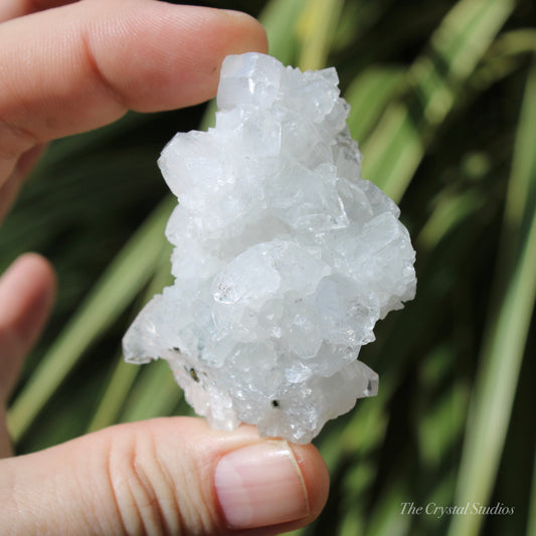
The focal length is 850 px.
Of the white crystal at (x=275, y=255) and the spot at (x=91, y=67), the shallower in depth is the white crystal at (x=275, y=255).
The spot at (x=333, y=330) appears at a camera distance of 12 cm.
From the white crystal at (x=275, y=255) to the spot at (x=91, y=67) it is 7 cm.
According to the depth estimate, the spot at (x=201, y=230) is 13 cm from the camera.
